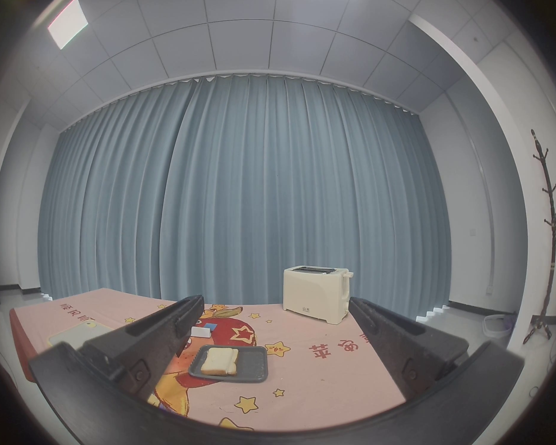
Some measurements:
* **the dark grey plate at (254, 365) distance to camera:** 244 mm
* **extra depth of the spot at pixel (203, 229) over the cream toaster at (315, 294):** 623 mm
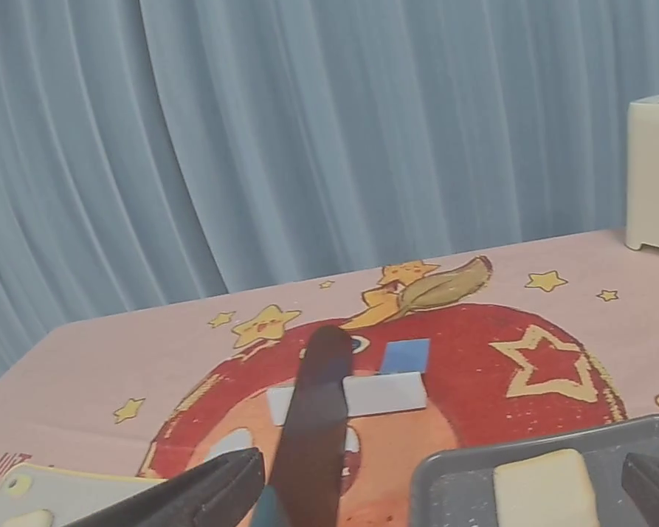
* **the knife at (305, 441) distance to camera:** 198 mm
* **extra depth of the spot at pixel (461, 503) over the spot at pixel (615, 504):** 40 mm
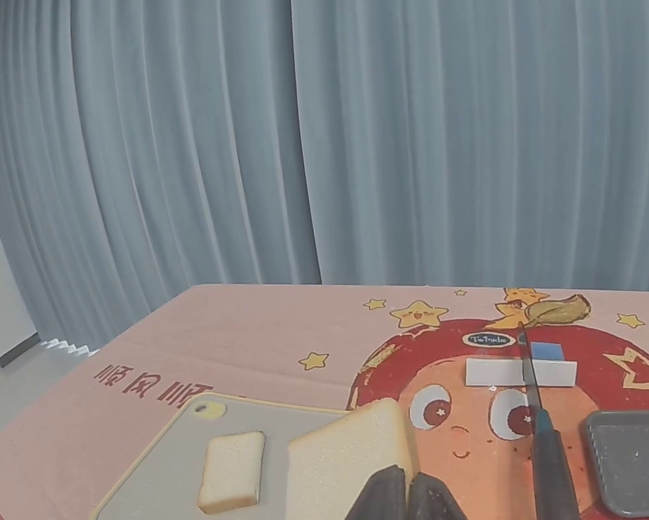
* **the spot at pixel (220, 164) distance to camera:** 1262 mm
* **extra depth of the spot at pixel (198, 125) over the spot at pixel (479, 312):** 792 mm
